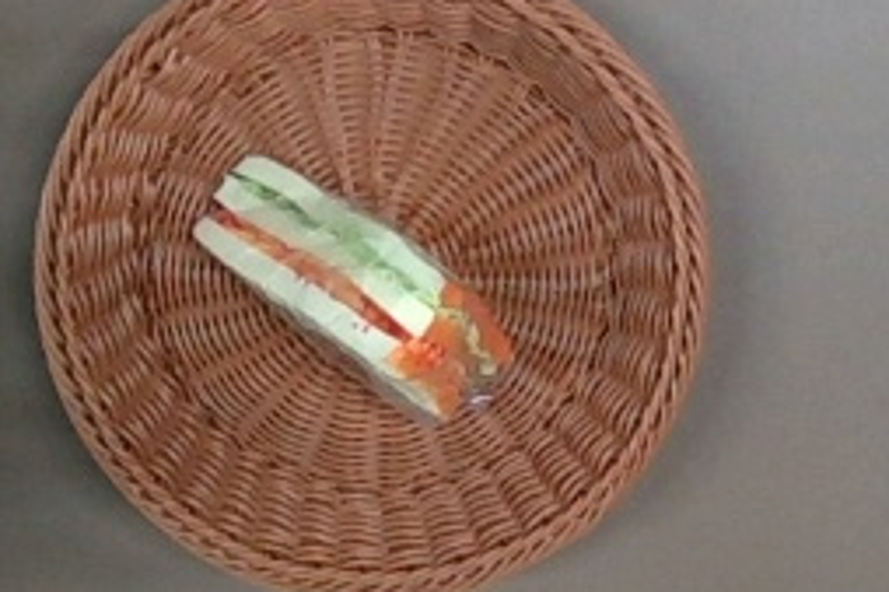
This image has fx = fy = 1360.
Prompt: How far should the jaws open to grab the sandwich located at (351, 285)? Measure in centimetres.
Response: 5.0 cm

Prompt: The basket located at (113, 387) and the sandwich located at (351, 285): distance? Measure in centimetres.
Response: 14.2 cm

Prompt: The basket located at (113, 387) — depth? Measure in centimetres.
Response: 61.0 cm

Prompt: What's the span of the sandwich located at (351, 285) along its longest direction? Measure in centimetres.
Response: 14.8 cm

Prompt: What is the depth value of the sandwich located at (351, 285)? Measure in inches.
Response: 21.2 in

